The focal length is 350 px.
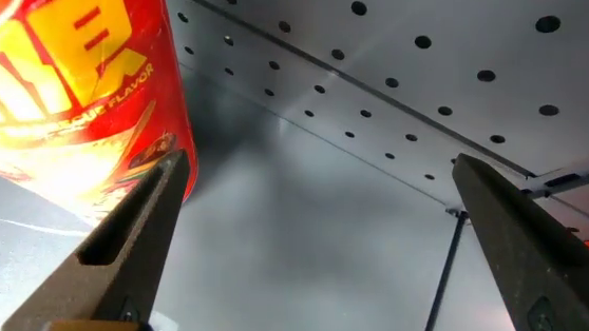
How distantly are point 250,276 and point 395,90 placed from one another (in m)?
0.123

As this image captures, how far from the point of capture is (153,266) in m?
0.091

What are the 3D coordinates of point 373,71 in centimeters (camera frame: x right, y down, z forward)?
(3.4, -4.1, 14.9)

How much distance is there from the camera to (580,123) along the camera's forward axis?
121mm

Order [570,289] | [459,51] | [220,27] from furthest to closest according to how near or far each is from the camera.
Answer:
[220,27] > [459,51] > [570,289]

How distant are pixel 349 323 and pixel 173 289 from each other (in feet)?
0.319

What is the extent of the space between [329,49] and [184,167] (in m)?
0.080

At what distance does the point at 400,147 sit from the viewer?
188mm

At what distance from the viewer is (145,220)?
0.281ft

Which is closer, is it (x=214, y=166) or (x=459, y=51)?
(x=459, y=51)

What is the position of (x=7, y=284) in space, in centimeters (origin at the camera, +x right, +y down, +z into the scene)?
(-14.3, 5.9, 17.2)

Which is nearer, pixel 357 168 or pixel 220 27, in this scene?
pixel 220 27

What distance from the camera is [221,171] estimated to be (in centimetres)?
21.1

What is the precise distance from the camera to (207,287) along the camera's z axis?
185 millimetres

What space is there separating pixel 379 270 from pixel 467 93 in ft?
0.372

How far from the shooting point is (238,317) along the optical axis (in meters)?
0.182

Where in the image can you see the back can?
(69, 89)

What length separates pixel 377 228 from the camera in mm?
209
